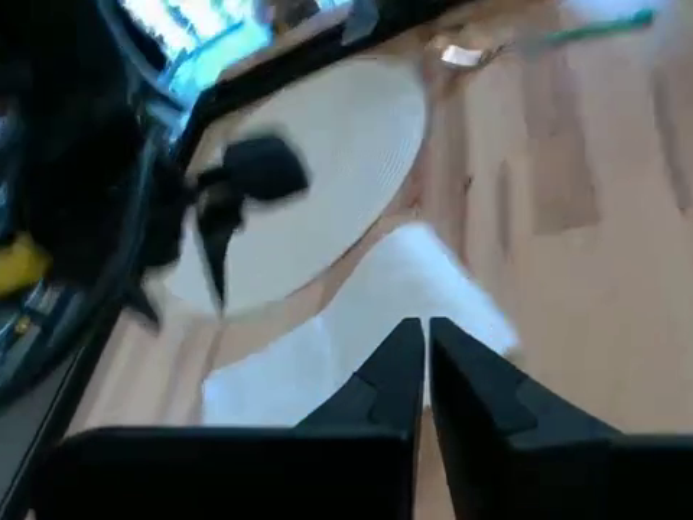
1. So how far away from us is the spot at pixel (648, 114) in this picture? Report lengths in cm. Return JSON.
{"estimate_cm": 33.2}
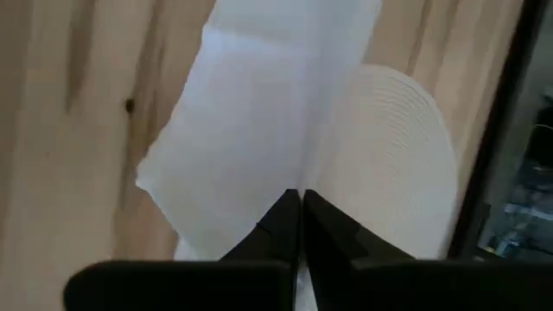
2. So how far away from us is the spot at pixel (534, 130) in this picture? Report lengths in cm. Return JSON.
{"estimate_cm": 252.9}
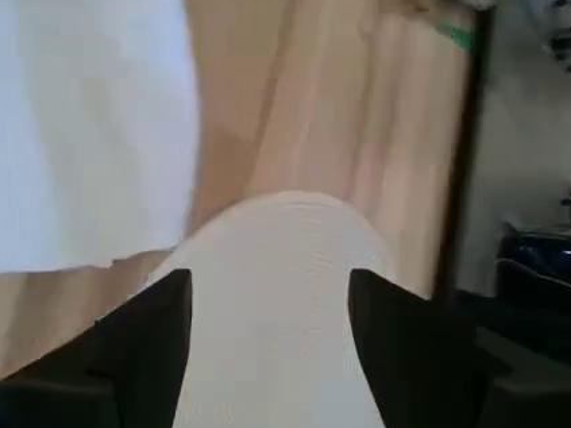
3. So how far away from us is the spot at pixel (474, 120) in this picture? Report lengths in cm. Return JSON.
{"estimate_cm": 57.3}
